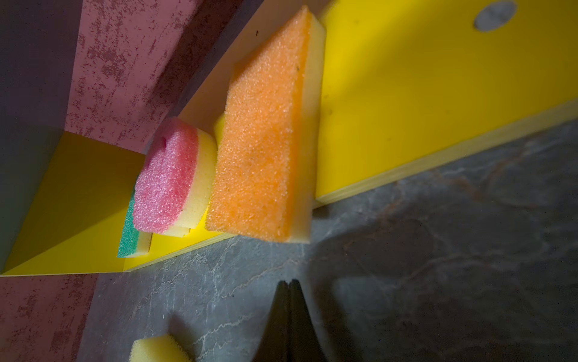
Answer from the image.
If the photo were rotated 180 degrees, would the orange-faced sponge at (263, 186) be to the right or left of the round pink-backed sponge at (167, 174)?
Left
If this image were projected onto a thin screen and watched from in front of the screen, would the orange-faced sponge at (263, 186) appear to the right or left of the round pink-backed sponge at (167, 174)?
Right
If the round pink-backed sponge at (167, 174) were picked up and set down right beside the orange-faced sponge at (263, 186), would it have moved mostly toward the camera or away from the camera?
Toward the camera
